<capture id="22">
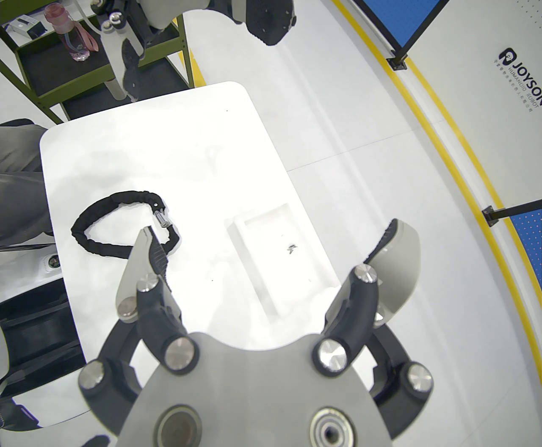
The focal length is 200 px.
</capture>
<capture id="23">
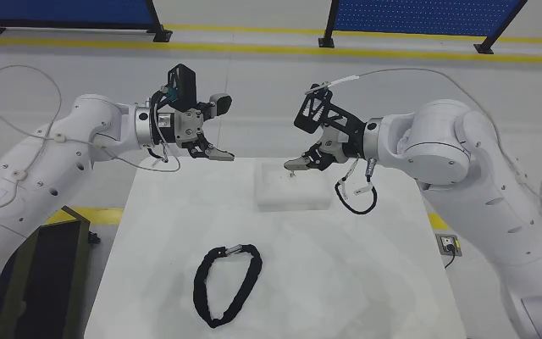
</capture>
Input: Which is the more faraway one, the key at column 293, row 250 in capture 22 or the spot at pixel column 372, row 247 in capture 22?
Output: the spot at pixel column 372, row 247 in capture 22
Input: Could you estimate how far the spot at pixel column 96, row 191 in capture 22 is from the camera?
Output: 0.49 m
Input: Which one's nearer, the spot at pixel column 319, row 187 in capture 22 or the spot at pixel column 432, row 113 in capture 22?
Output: the spot at pixel column 319, row 187 in capture 22
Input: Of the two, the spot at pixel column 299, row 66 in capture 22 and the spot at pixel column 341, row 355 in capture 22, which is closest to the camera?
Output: the spot at pixel column 341, row 355 in capture 22
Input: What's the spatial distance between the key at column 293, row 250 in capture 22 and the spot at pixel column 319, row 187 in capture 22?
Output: 0.86 m
